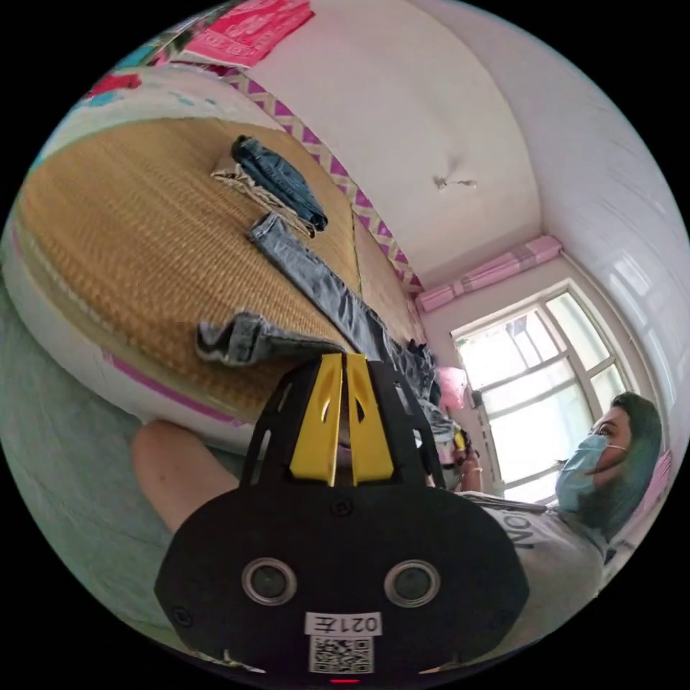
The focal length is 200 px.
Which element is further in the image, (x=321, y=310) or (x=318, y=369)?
(x=321, y=310)

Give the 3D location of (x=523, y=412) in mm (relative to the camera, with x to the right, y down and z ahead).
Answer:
(1534, 543, 1316)

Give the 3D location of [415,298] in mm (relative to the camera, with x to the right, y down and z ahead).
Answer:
(852, -650, 2439)

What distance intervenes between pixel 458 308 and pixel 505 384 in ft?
3.16

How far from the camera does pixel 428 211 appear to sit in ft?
5.35

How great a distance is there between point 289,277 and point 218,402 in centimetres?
28.8

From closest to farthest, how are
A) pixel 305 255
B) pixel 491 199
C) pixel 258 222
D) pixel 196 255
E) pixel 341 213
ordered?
1. pixel 196 255
2. pixel 258 222
3. pixel 305 255
4. pixel 341 213
5. pixel 491 199

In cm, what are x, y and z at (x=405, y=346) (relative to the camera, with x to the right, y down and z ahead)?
(30.9, -2.1, 105.6)

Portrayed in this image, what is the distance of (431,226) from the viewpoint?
1.76 meters

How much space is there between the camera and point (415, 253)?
79.45 inches

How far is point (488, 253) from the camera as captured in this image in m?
1.90

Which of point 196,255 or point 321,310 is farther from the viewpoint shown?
point 321,310

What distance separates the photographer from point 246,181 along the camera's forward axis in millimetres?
335

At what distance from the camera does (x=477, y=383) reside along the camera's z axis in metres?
1.70

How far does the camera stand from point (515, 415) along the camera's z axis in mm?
1351

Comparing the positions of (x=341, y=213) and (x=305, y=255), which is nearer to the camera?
(x=305, y=255)

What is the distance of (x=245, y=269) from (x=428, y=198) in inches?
79.66

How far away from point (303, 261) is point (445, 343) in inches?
74.34

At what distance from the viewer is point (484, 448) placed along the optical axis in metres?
1.33

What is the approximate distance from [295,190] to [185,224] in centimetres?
34.1

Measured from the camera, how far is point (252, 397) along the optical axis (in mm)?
234

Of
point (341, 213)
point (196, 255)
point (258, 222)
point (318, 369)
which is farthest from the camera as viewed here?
point (341, 213)

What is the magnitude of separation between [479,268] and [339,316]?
222.0 centimetres
